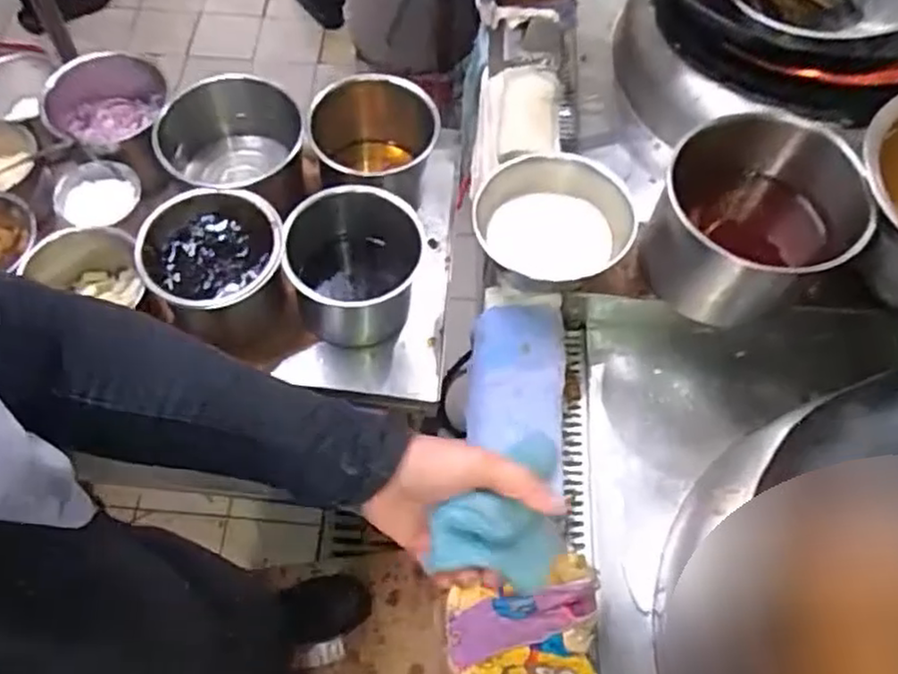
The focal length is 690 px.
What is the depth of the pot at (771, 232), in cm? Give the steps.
Opposite edges: (642, 228), (876, 228)
Real size ≈ 25.2 cm
Apparent size = 876 - 642 = 234 px
Depth = focal length * real size / apparent size = 690 * 25.2 / 234 = 74.3 cm
